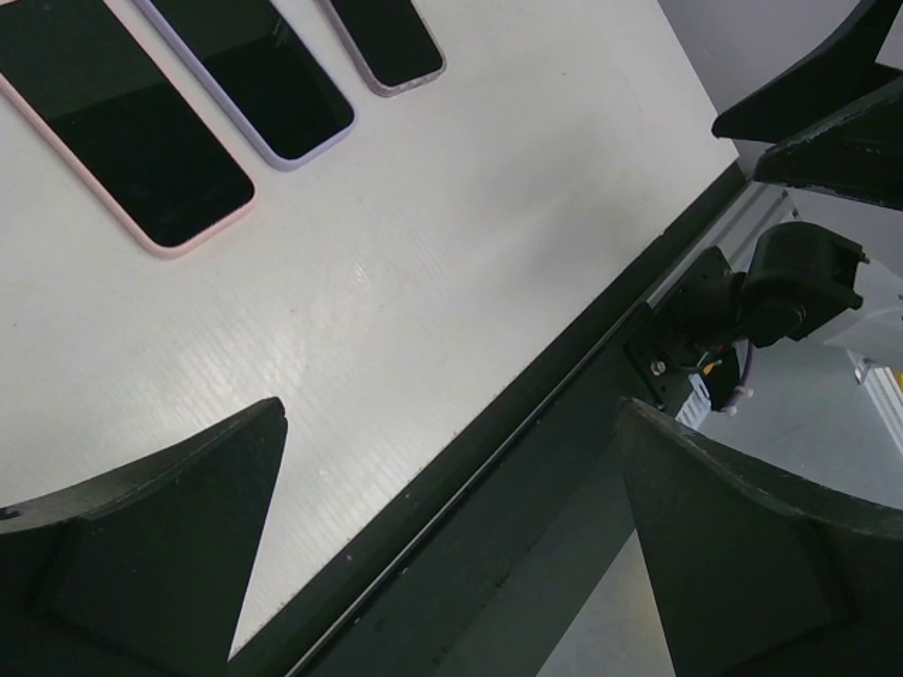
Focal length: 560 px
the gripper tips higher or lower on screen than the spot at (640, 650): Higher.
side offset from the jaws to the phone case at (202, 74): Left by 14.9 cm.
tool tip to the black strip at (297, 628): 23.3 cm.
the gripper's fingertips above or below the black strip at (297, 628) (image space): Above.
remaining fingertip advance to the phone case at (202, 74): 25.1 cm.
